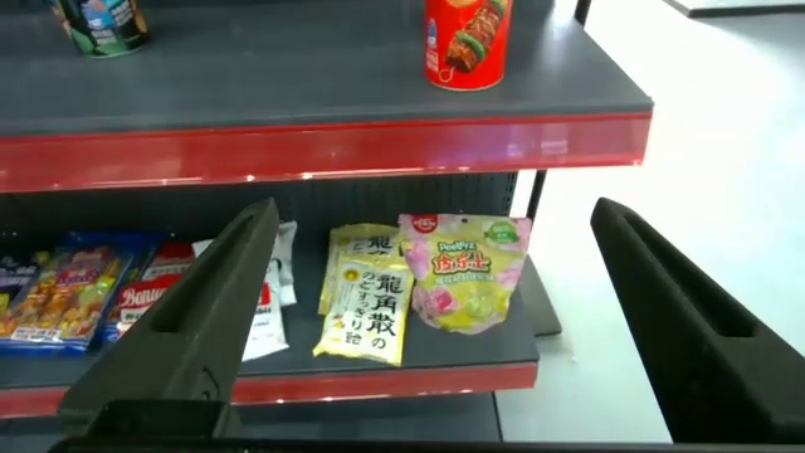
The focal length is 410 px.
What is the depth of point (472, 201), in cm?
77.9
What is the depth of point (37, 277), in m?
0.700
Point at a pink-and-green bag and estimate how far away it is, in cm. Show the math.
Location: (466, 272)
Endpoints: (413, 274), (521, 274)
Apparent size = 521 − 413 = 108 px
Physical size ≈ 15.2 cm
Distance from the camera = focal length × physical size ÷ apparent size = 410 × 15.2 ÷ 108 = 57.7 cm
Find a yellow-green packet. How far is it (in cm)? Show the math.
Location: (371, 302)
Endpoints: (333, 302), (406, 313)
Apparent size = √((406 − 333)² + (313 − 302)²) = 74 px
Physical size ≈ 11.8 cm
Distance from the camera = focal length × physical size ÷ apparent size = 410 × 11.8 ÷ 74 = 65.4 cm
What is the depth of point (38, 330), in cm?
62.8
